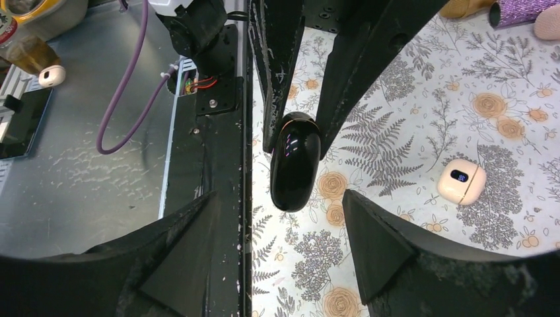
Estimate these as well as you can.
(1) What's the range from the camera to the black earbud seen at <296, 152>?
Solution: ~0.141 metres
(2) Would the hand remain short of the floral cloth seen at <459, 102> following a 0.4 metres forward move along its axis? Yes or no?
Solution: No
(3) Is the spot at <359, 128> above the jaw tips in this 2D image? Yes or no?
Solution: Yes
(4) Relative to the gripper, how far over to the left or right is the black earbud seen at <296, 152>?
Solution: Right by 0.008 metres
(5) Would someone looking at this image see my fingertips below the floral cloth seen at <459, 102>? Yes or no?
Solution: Yes
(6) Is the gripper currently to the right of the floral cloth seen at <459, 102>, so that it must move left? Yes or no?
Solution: No
